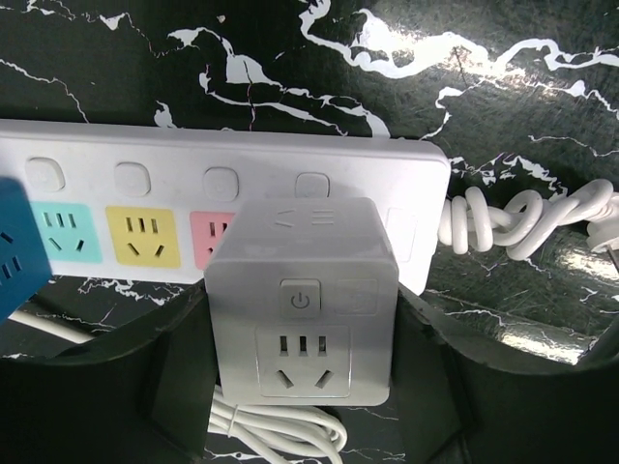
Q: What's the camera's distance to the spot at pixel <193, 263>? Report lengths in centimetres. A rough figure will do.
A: 19
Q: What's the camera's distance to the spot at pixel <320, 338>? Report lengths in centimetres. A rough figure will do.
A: 12
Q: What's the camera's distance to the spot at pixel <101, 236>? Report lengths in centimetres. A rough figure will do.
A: 19
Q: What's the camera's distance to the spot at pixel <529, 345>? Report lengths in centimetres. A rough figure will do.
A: 25
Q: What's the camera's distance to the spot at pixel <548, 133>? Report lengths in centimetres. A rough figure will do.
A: 18
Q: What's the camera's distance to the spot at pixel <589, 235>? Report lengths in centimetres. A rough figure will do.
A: 19
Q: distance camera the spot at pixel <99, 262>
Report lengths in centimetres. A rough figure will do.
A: 20
